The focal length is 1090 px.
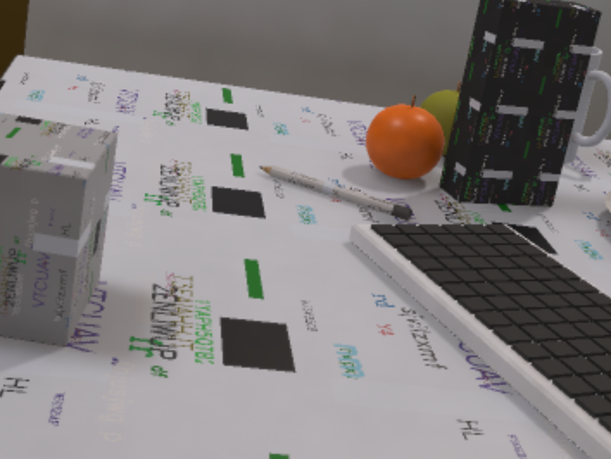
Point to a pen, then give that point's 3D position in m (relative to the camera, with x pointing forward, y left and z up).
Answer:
(339, 192), at (0.831, -0.026, 0.028)

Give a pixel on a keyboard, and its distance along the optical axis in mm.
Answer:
[591, 363], 597 mm

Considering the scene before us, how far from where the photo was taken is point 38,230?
1.731ft

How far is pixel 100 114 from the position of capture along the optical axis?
93.7 centimetres

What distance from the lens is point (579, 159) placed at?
1.078m

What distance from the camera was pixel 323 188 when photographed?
83.6 centimetres

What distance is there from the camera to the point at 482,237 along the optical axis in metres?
0.759

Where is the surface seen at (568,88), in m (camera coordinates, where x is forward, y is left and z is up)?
(0.872, -0.213, 0.114)

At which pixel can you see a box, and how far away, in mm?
[518, 99], 860 mm

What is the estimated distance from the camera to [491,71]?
2.760 feet

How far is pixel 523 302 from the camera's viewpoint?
0.661 m

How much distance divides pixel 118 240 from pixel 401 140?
28.3 centimetres

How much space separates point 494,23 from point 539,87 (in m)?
0.068

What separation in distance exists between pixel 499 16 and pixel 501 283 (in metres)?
0.245

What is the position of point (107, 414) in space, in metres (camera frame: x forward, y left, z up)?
(0.499, 0.089, -0.083)

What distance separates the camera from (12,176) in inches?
20.41
